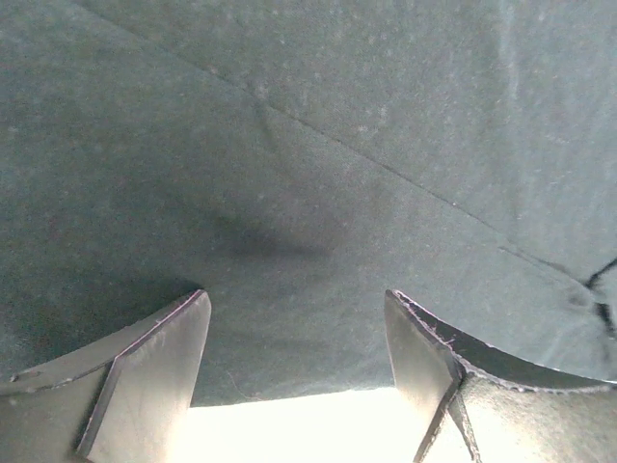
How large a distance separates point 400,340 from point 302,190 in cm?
6.7

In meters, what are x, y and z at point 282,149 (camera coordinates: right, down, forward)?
(-0.012, -0.031, 0.138)

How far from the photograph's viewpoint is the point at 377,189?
16.6 cm

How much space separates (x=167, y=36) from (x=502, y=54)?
0.141 m

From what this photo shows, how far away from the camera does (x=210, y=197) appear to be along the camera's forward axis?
0.438 feet

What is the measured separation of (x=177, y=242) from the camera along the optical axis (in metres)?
0.135

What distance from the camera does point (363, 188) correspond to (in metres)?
0.162

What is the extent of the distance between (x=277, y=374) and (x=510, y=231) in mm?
160

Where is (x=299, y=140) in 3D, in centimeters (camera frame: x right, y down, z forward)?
(-0.6, -3.5, 14.0)

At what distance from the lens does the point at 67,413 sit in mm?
62

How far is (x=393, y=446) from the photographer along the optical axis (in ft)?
0.907

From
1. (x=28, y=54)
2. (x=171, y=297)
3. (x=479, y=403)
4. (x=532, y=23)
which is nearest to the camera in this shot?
(x=479, y=403)

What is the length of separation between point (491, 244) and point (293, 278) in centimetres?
12.8

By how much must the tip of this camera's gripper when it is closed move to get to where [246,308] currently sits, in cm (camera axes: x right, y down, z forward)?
(-2.1, 0.7, 1.3)

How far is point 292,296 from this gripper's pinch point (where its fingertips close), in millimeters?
22

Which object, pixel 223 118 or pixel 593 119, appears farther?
pixel 593 119

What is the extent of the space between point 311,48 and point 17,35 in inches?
3.23

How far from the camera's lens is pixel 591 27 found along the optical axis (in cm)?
18.4

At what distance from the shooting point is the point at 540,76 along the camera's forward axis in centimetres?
18.2

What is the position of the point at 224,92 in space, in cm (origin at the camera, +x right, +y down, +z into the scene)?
(-2.9, -4.6, 12.1)

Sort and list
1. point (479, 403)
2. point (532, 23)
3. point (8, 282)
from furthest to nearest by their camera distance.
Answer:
point (532, 23)
point (8, 282)
point (479, 403)

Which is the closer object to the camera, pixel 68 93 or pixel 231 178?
pixel 68 93

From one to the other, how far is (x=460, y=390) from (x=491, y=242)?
0.170 meters

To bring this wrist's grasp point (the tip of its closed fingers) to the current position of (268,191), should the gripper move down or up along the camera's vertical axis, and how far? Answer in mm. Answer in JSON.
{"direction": "up", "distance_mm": 41}

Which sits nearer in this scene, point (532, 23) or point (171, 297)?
point (171, 297)

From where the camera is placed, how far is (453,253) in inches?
8.26

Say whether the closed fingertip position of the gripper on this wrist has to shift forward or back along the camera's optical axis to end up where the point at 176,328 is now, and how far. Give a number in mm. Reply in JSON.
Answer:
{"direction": "back", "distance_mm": 35}
